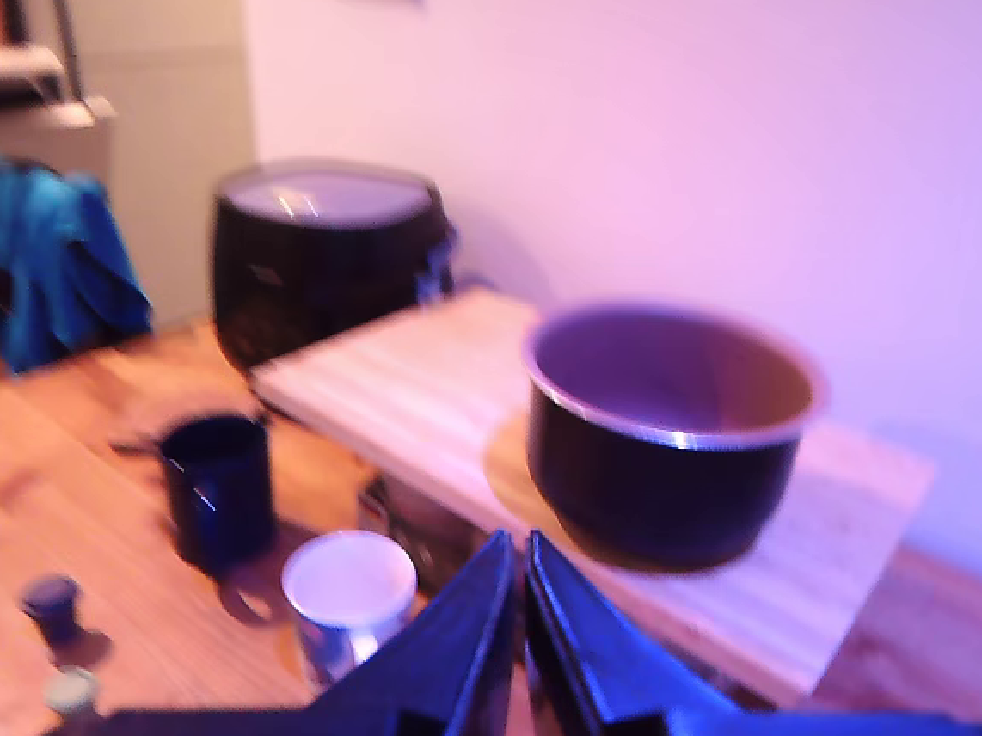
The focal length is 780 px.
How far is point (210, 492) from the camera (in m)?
0.59
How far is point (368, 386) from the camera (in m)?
0.62
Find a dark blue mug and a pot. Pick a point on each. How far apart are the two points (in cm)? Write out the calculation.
Dark blue mug: at (227, 516), depth ≈ 60.6 cm
Pot: at (671, 411), depth ≈ 55.9 cm
Offset in the image plane ≈ 34.3 cm
Depth offset = 60.6 - 55.9 = 4.7 cm
Straight-line distance = √(offset in the image plane² + depth offset²) = √(34.3² + 4.7²) = 34.6 cm
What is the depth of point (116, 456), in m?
0.75
